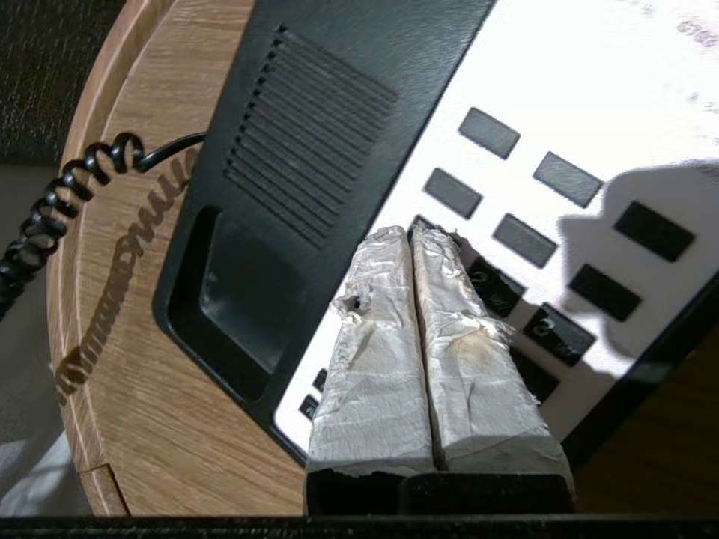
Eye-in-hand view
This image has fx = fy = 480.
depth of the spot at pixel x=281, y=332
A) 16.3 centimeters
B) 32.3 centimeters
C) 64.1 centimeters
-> A
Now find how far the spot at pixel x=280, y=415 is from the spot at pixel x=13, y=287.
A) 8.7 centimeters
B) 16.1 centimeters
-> B
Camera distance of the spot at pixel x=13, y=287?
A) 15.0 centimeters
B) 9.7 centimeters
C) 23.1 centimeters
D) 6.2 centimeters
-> C
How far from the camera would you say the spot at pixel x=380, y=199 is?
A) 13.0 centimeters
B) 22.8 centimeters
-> A
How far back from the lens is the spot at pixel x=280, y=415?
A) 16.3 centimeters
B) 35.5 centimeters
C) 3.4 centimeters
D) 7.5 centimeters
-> A
